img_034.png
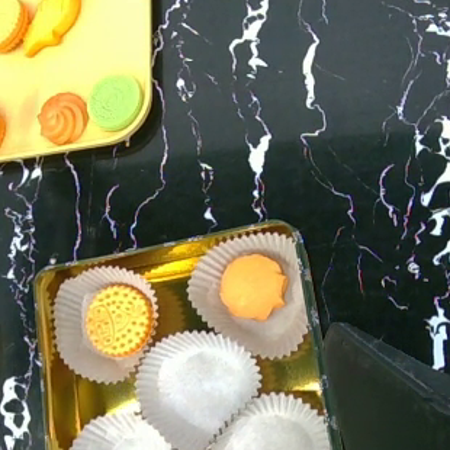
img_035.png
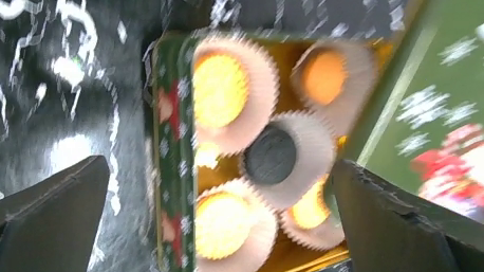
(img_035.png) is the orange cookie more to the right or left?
Right.

